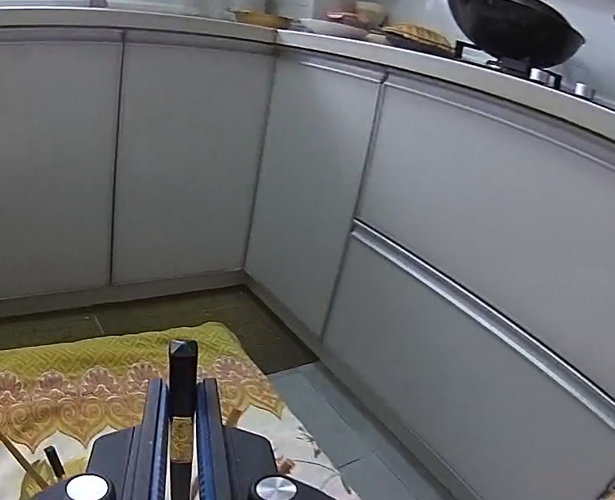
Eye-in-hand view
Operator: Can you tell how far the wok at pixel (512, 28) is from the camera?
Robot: 87.3cm
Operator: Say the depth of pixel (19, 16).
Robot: 78.1cm
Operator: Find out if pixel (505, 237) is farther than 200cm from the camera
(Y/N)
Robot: N
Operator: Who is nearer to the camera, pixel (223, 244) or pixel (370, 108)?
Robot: pixel (370, 108)
